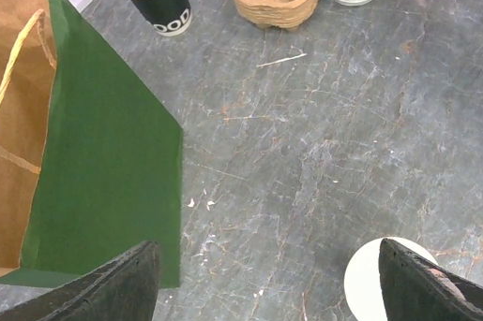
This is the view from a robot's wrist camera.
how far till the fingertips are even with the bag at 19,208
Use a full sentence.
Measured along the approach axis, the fingertips are short of the bag at 19,208 by 16.0 cm.

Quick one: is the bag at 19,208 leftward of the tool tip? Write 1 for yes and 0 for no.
1

